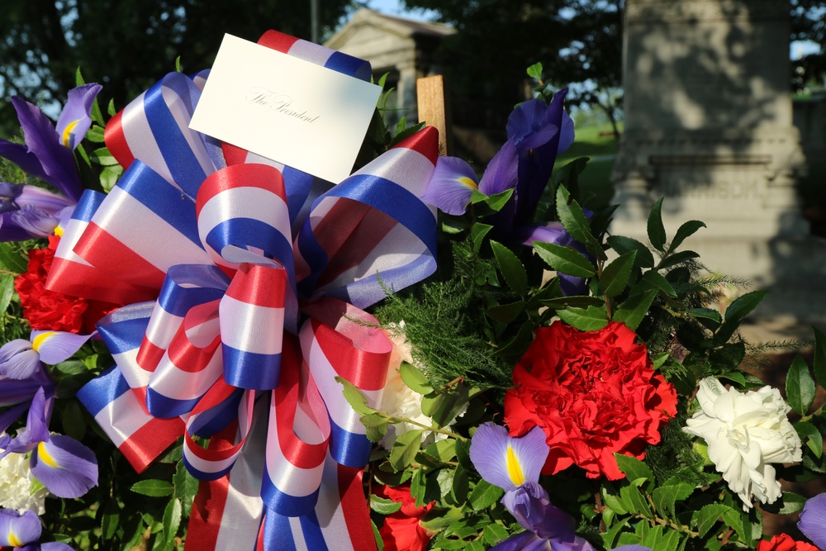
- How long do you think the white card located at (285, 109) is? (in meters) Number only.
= 0.095
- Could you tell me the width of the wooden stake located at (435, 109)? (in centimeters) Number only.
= 1.9
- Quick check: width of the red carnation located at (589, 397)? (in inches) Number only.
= 3.3
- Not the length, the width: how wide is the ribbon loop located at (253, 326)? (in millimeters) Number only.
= 32
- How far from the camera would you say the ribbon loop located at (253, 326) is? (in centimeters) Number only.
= 57.9
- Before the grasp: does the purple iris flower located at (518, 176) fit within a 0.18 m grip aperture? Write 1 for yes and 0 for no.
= 1
